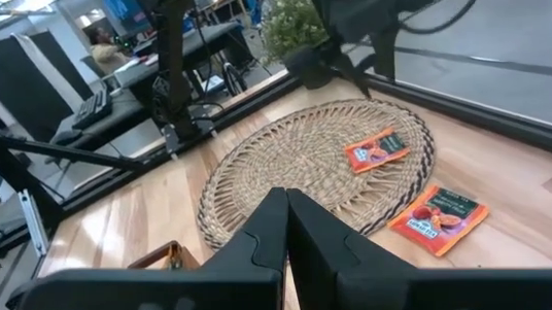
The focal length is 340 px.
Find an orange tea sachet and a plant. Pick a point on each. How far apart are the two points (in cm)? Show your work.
Orange tea sachet: at (443, 215), depth ≈ 35.0 cm
Plant: at (291, 26), depth ≈ 66.2 cm
Gap in the image plane ≈ 33.1 cm
Depth gap = 66.2 - 35.0 = 31.2 cm
Distance = √(gap in the image plane² + depth gap²) = √(33.1² + 31.2²) = 45.5 cm
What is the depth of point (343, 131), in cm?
56.2
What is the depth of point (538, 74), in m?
2.03
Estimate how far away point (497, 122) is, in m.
0.41
